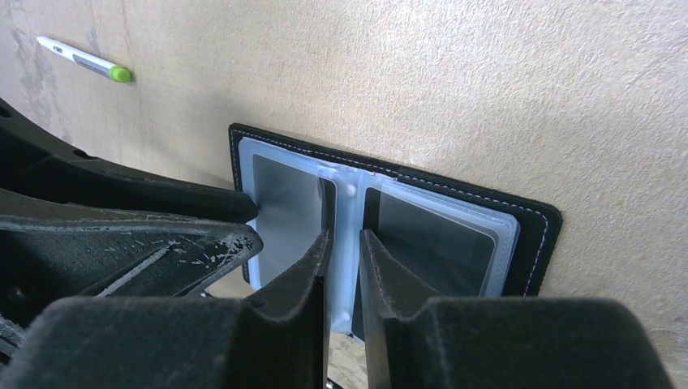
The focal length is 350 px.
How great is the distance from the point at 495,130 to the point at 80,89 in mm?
324

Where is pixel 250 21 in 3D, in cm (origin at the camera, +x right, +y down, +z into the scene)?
(-4.5, -8.0, 15.6)

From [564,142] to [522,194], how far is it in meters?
0.021

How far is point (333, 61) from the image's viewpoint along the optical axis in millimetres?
139

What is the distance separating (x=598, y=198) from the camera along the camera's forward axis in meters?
0.104

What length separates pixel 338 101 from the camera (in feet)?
0.474

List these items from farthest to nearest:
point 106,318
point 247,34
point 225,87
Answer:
point 225,87
point 247,34
point 106,318

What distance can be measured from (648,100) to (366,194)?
9.4 cm

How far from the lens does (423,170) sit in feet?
0.440

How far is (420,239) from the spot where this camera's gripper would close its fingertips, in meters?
0.031

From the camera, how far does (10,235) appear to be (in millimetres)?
115

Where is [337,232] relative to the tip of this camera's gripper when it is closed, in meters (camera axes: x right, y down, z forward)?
(-0.004, -0.001, 0.013)

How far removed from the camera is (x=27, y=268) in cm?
12.1

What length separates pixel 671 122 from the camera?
8.9cm

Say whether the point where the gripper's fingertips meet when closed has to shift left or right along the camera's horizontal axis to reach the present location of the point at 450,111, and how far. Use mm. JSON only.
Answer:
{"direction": "right", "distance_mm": 36}

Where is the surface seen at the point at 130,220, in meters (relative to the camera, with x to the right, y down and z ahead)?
(-0.079, 0.007, 0.126)

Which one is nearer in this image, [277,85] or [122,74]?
[277,85]

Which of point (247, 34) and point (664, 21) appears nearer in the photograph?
point (664, 21)

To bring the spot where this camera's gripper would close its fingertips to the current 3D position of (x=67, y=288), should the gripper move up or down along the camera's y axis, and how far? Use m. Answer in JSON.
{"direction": "down", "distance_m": 0.018}

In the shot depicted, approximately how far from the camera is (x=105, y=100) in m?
0.265

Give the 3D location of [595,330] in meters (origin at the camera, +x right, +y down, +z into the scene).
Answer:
(0.023, 0.012, 0.032)

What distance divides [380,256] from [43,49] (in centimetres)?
35.9

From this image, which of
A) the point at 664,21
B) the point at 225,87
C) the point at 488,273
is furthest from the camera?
the point at 225,87

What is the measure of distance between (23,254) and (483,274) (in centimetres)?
16.0

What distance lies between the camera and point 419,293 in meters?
0.081

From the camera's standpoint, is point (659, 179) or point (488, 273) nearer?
point (659, 179)

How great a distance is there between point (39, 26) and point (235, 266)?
0.978ft
